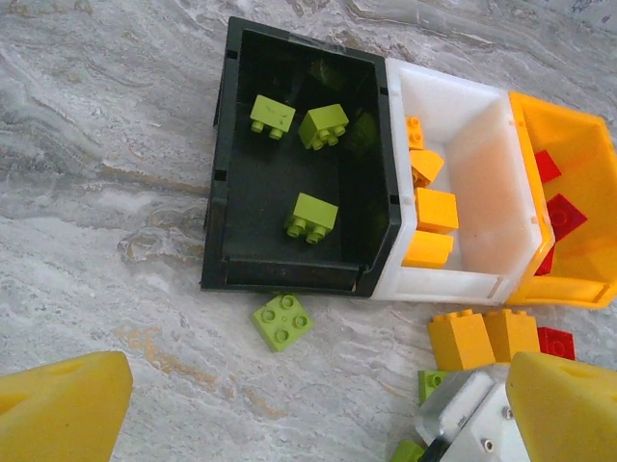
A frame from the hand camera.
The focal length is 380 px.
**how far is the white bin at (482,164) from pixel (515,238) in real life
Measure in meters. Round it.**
0.08 m

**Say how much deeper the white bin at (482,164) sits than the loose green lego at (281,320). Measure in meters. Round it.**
0.08 m

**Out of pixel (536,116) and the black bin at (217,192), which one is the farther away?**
pixel (536,116)

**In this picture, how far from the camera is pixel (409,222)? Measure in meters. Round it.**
0.25 m

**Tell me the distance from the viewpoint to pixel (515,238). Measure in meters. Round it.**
0.30 m

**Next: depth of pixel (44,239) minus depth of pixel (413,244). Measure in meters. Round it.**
-0.05 m

